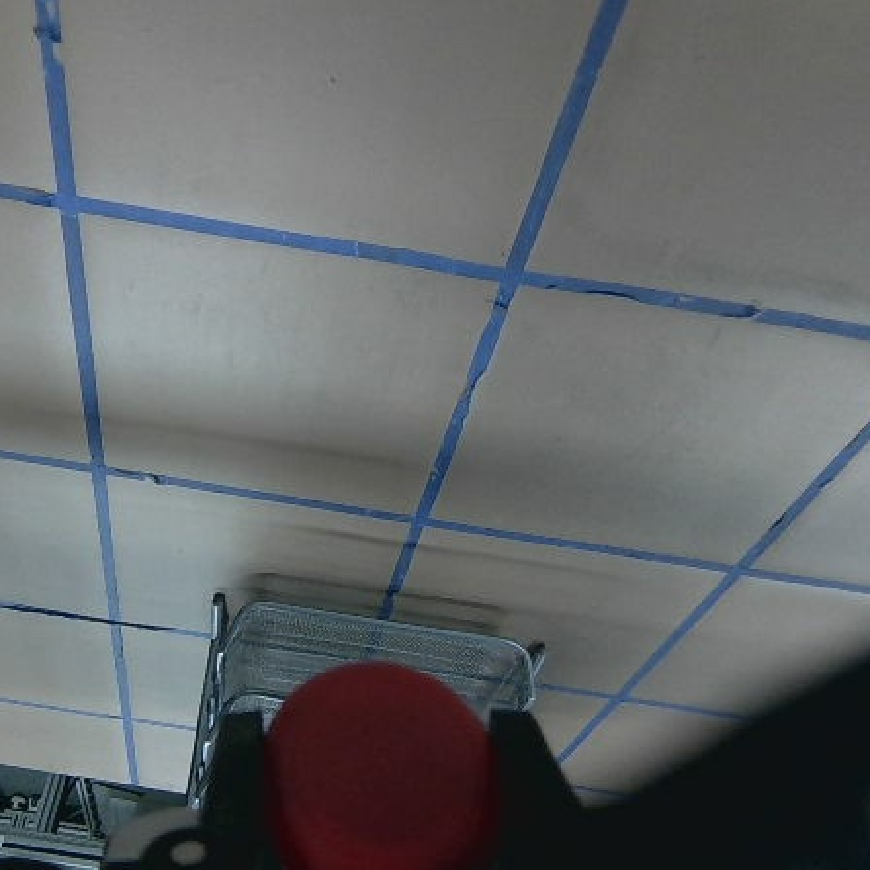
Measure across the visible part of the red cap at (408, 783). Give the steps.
Actual size: about 3.4 cm
Opposite edges: (266, 783), (495, 783)
Size in pixels = 495 - 266 = 229 px
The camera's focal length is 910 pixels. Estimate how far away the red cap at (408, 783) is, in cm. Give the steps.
Depth = focal length * actual size / size in pixels = 910 * 3.4 / 229 = 13.5 cm
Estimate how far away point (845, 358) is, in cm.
50.2
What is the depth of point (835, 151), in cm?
40.9
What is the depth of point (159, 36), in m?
0.404
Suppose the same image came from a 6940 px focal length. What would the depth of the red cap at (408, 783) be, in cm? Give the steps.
Depth = focal length * actual size / size in pixels = 6940 * 3.4 / 229 = 103.0 cm
